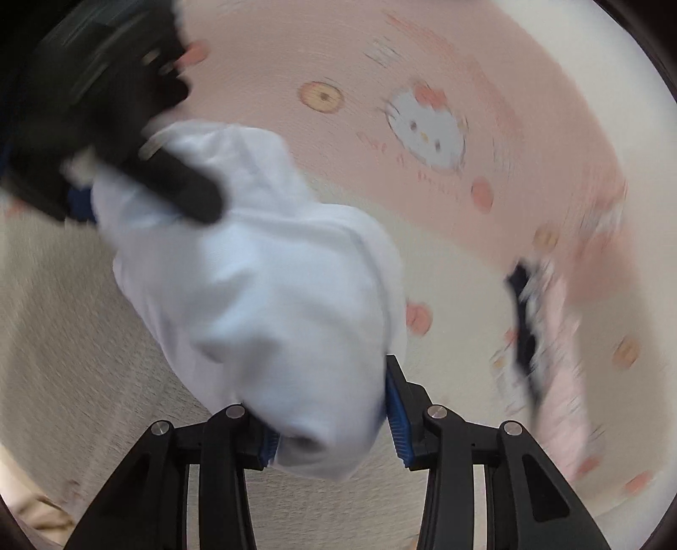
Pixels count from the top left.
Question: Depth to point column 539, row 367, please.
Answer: 26.5 centimeters or so.

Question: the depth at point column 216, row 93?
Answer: It's roughly 24.0 centimeters from the lens.

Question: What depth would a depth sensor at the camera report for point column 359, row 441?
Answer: Roughly 8.1 centimeters from the viewpoint.

